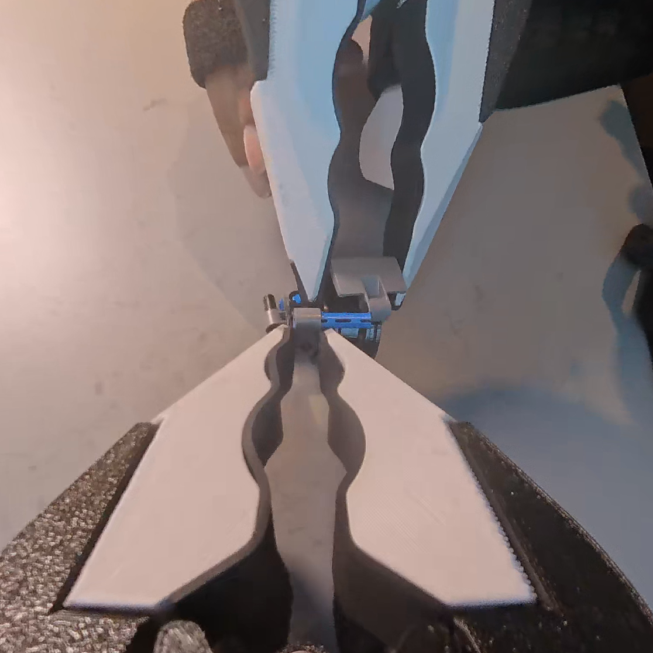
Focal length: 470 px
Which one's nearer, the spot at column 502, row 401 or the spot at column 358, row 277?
The spot at column 358, row 277, it seems.

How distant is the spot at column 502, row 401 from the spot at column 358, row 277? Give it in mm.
They're about 82 millimetres apart.

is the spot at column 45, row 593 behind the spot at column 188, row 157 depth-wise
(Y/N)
N

